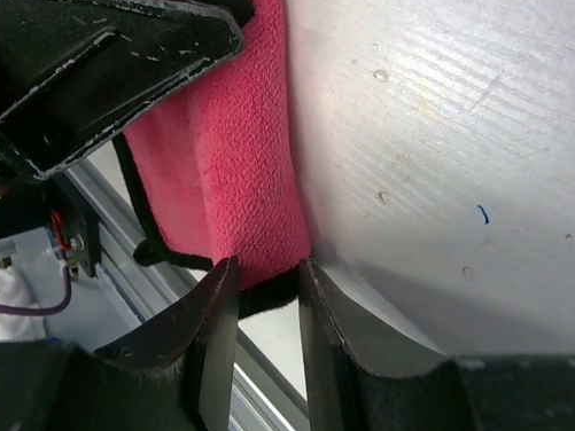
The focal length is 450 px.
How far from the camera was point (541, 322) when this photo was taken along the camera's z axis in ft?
0.37

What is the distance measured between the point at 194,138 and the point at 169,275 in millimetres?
144

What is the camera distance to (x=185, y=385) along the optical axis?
0.199ft

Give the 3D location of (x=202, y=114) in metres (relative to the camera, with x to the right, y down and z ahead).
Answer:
(-0.029, -0.034, 0.150)

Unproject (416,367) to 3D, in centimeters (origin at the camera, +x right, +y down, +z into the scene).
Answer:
(1.9, 2.3, 6.8)

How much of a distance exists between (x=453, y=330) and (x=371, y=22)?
0.297 feet

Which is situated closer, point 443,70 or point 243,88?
point 443,70

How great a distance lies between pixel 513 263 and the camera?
0.11 metres

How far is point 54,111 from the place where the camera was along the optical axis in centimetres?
14.4

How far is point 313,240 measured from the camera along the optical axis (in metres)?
0.17

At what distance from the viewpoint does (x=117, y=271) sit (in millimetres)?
348

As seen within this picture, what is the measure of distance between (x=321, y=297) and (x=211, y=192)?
0.06 m

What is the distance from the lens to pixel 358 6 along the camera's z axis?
124 mm

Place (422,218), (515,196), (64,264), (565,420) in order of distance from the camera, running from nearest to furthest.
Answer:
(565,420), (515,196), (422,218), (64,264)

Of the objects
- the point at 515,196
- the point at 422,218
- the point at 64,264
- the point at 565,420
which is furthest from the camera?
the point at 64,264

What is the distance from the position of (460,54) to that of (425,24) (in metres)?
0.01

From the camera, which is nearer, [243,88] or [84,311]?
[243,88]

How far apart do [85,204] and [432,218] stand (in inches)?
11.89

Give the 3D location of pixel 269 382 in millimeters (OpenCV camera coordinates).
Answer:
(-9, 83, 225)

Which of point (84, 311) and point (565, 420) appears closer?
point (565, 420)

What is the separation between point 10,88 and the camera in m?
0.14

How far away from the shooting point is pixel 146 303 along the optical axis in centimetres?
31.7

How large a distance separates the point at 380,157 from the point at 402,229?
2.3 centimetres
